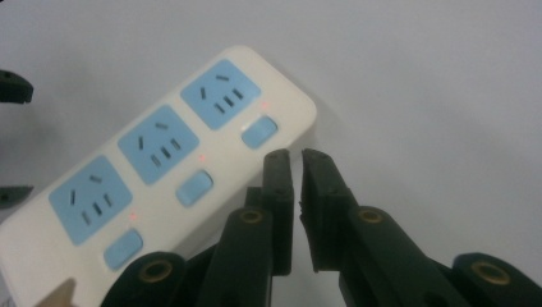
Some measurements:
Tell me: pixel 350,174 or pixel 274,31, which is nearer the camera?
Pixel 350,174
How far does the small red lamp at 265,102 lie from the point of view of this shot? Roughly is fine.
Around 15cm
How far is the end switch at 258,132 from me, looking through this camera? Roughly is fine.
Around 14cm
Checking: how far is pixel 425,221 from my camera right now? Roughly is fine.
Around 15cm
In this picture, how far from the camera is pixel 534,132? Roughly is fine.
Around 16cm
Judging from the image, how far is the end switch at 258,132 from pixel 132,96? Roughly is fine.
Around 11cm
Tell me the distance between pixel 350,174 and the small red lamp at 265,102. Roughly is fine.
Around 6cm
